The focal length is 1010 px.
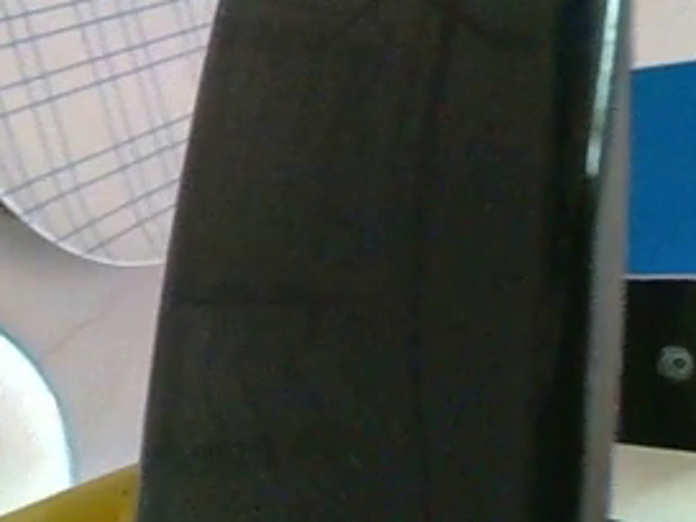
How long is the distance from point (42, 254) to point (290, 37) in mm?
504

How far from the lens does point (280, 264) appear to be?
0.058 m

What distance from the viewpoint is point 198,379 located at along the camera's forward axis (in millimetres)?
61

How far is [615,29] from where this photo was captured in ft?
0.155

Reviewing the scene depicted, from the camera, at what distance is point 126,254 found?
1.762ft

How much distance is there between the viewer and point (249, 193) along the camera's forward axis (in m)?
0.060

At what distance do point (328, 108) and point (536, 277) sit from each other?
0.017 metres

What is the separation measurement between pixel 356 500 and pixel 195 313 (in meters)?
0.016

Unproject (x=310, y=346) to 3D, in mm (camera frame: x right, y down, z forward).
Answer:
(-2, 5, 56)

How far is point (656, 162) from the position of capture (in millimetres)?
696

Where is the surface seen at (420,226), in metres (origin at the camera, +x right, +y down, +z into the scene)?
(0.004, -0.002, 0.052)

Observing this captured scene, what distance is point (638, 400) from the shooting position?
0.254 meters

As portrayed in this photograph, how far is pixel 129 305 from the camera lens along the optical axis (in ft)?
1.947

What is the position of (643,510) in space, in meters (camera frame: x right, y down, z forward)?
(0.070, 0.059, 0.256)

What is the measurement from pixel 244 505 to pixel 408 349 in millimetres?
14

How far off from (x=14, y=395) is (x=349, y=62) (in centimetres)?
50.1

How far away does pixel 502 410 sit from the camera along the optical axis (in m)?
0.048
